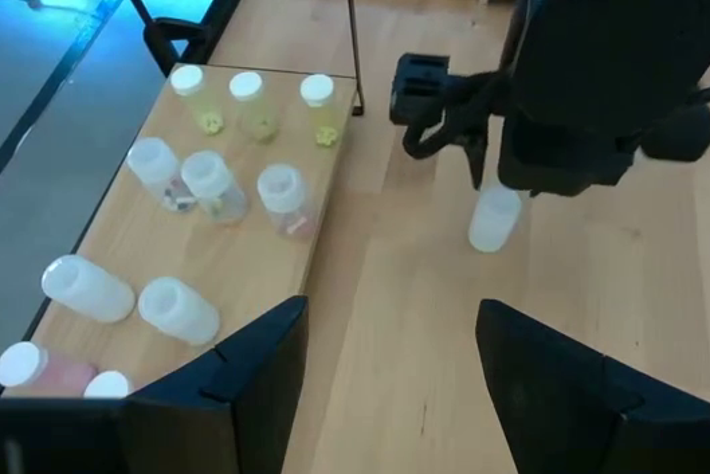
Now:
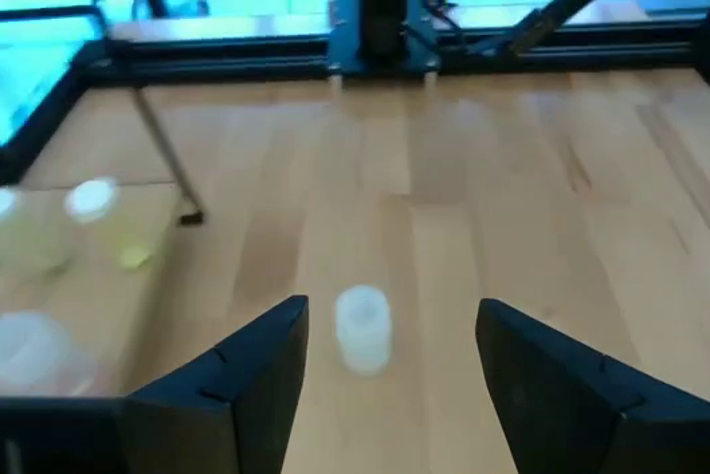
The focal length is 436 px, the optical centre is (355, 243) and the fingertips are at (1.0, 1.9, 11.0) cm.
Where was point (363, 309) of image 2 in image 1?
[500, 204]
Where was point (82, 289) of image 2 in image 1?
[288, 155]
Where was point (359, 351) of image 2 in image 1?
[488, 233]
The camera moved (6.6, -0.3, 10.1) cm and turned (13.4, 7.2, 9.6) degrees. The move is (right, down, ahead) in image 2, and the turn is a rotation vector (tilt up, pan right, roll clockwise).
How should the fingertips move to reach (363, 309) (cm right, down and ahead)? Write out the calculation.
In image 1: (500, 204)
Lens distortion: small
With the camera's turn undone = (500, 204) rotated by (-13.4, -7.2, -9.6) degrees = (442, 287)
Disparity in x = 442 - 363 = 79 px
Pixels from centre = 442 - 355 = 87 px
Depth = (focal length * move right - pixels from centre * move ahead) / disparity = (436 * 6.6 - 87 * 10.1) / 79 = (2877.6 - 878.7) / 79 = 1998.9 / 79 = 25.3 cm
Right of the camera = (x - centre x) * depth / focal length = (363 - 355) * 25.3 / 436 = 0.5 cm
Down from the camera = (y - centre y) * depth / focal length = (309 - 243) * 25.3 / 436 = 3.8 cm
Offset = (right, down, depth) - fingertips = (0.5, 3.8, 25.3) - (1.0, 1.9, 11.0) = (-0.5, 1.9, 14.3) cm
Between the fingers? no
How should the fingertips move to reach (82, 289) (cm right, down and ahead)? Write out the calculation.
In image 1: (288, 155)
Lens distortion: small
With the camera's turn undone = (288, 155) rotated by (-13.4, -7.2, -9.6) degrees = (227, 274)
Disparity in x = 227 - 82 = 145 px
Pixels from centre = 227 - 355 = -128 px
Depth = (focal length * move right - pixels from centre * move ahead) / disparity = (436 * 6.6 - (-128) * 10.1) / 145 = (2877.6 - (-1292.8)) / 145 = 4170.4 / 145 = 28.8 cm
Right of the camera: about -18.3 cm
Down from the camera: about 3.1 cm
Offset = (right, down, depth) - fingertips = (-18.3, 3.1, 28.8) - (1.0, 1.9, 11.0) = (-19.3, 1.2, 17.8) cm
Between the fingers? no
